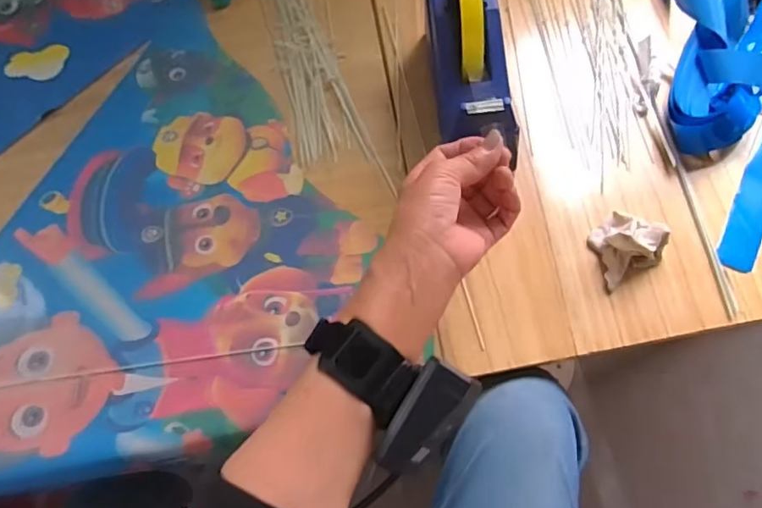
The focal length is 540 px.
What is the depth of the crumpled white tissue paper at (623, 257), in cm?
50.8
